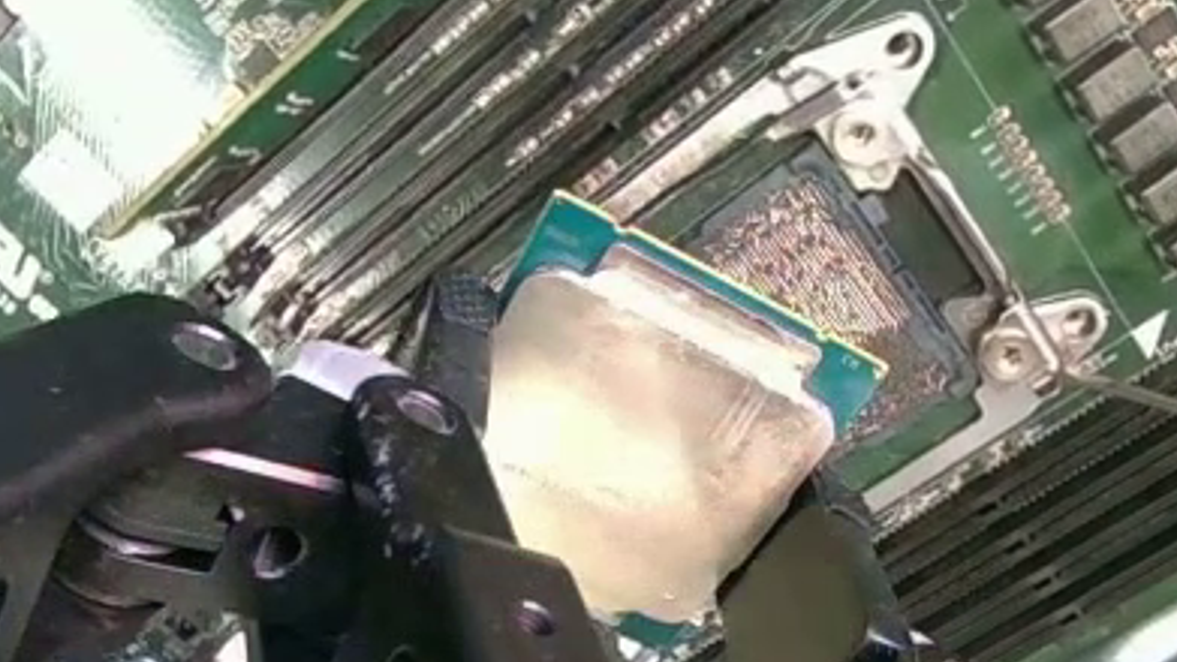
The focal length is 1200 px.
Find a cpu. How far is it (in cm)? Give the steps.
Location: (657, 407)
Edges: (492, 353), (780, 510)
Size in the image = √((780 - 492)² + (510 - 353)²) = 328 px
Physical size ≈ 4.0 cm
Distance = focal length × physical size / size in the image = 1200 × 4.0 / 328 = 14.6 cm
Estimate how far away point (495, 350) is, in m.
0.14
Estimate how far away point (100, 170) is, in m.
0.19
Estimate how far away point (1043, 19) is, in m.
0.17
